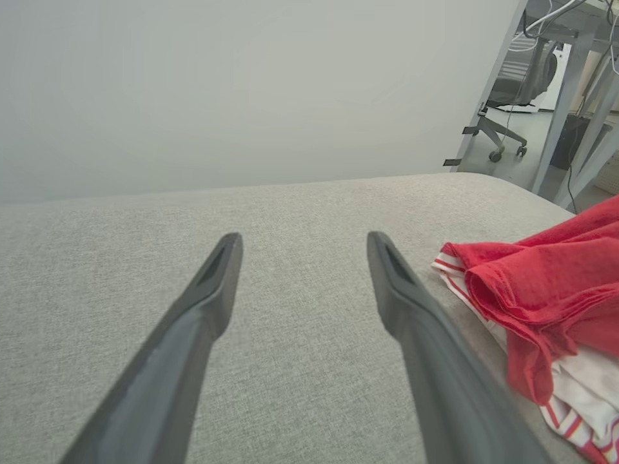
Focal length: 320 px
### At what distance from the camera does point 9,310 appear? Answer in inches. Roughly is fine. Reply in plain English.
Point 9,310 appears at a camera distance of 8 inches.

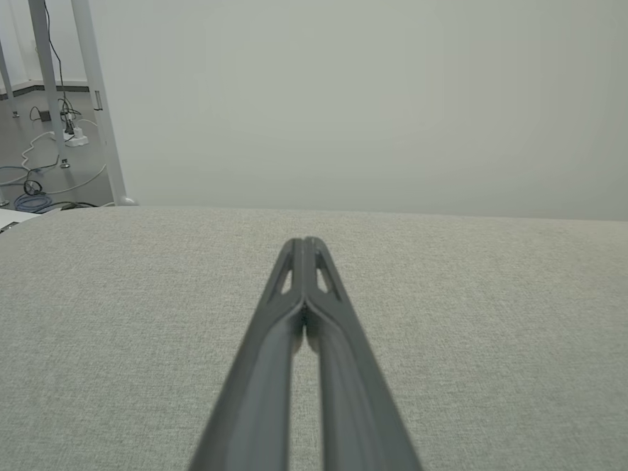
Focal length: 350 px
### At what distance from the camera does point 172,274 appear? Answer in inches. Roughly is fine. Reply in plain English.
Point 172,274 appears at a camera distance of 13 inches.

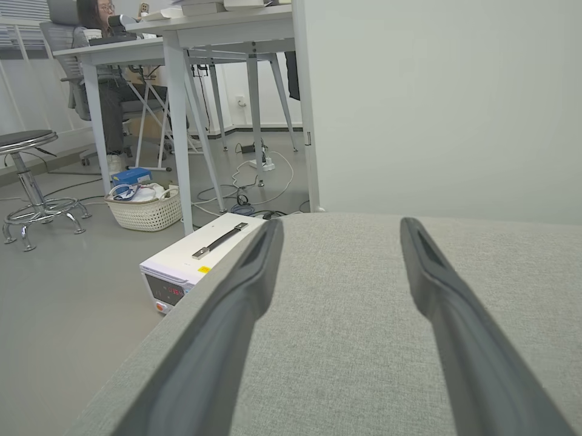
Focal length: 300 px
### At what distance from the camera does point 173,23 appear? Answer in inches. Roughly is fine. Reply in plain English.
Point 173,23 appears at a camera distance of 33 inches.

